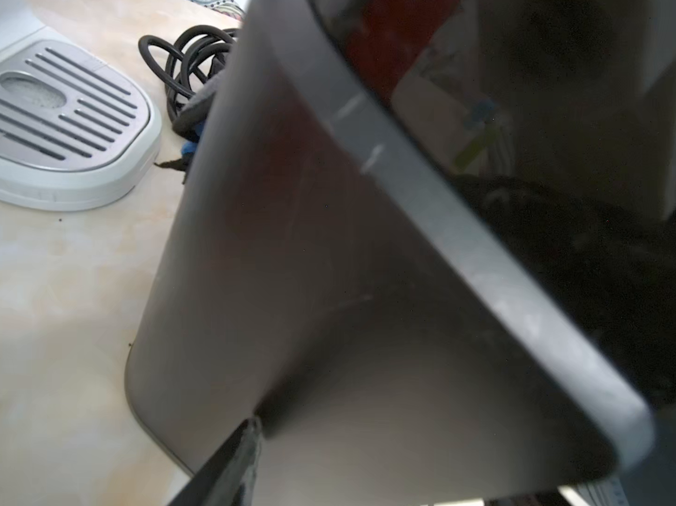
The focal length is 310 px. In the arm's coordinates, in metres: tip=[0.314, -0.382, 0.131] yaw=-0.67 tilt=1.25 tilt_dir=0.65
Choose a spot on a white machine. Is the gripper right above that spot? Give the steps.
White machine: pixel (44, 128)
Where the gripper would land: (242, 482)
Offset right in the image ≈ -0.157 m
Offset up in the image ≈ 0.143 m
Image right, in the arm's axes = (cos(yaw), sin(yaw)) = (cos(-0.67), sin(-0.67)) = (0.784, -0.621)
Image up, in the arm's axes = (-sin(yaw), cos(yaw)) = (0.621, 0.784)
Move = offset right · image right + offset up · image up = -0.157 · (0.784, -0.621) + 0.143 · (0.621, 0.784) = (-0.034, 0.210) m
Goal = tip + move = (0.314, -0.382) + (-0.034, 0.210) = (0.280, -0.172) m
Length of the move = √((-0.034)² + 0.210²) = 0.213 m
Lined up (within 0.02 m)? 0.213 ≥ 0.02, so no
